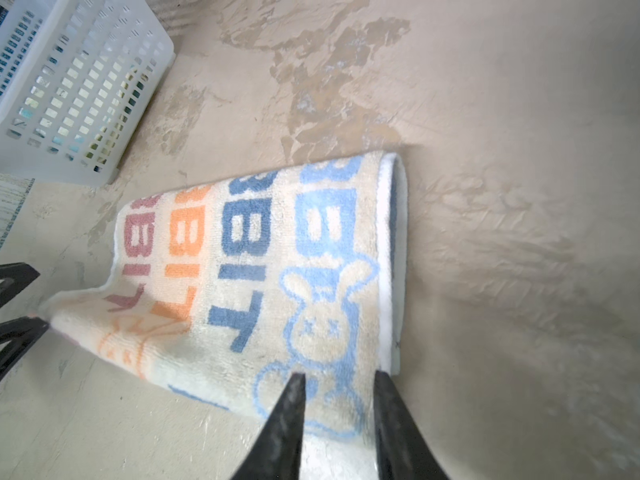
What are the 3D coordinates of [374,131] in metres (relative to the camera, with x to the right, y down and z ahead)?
(0.036, -0.067, 0.175)

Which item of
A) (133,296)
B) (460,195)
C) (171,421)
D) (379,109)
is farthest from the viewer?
(133,296)

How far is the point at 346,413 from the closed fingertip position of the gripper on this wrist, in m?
0.03

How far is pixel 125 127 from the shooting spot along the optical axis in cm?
33.7

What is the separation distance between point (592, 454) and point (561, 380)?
0.02 m

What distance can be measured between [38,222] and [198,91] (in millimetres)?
357

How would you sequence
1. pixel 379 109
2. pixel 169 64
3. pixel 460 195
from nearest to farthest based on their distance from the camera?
pixel 460 195
pixel 379 109
pixel 169 64

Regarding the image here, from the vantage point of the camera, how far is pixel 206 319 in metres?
0.18

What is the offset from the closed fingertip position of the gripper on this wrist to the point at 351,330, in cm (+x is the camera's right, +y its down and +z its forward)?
(1.0, -0.8, 3.5)

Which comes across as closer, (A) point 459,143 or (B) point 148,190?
(A) point 459,143

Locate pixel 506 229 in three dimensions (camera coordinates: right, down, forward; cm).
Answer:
(8.9, -0.5, 12.2)

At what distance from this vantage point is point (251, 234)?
0.574 ft

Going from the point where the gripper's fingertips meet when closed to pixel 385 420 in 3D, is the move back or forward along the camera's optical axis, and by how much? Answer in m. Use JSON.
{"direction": "back", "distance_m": 0.022}

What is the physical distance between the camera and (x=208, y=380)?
153 mm

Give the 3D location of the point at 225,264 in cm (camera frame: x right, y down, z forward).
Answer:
(-6.2, 1.5, 18.5)

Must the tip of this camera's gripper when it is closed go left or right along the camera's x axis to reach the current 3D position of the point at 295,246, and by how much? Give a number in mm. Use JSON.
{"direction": "left", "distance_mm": 19}

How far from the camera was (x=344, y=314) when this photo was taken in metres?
0.13

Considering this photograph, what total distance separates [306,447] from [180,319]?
11.5 centimetres

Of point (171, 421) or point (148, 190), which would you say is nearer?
point (171, 421)

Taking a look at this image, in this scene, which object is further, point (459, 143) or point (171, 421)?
point (171, 421)

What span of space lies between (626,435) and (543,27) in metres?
0.18

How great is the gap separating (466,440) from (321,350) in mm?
72

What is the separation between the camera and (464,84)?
0.496 ft

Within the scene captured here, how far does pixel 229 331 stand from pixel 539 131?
0.20 meters

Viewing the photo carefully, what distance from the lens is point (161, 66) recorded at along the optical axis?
34.6 centimetres

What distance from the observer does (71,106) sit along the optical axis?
0.946 ft

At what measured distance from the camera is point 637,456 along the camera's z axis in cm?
8.6
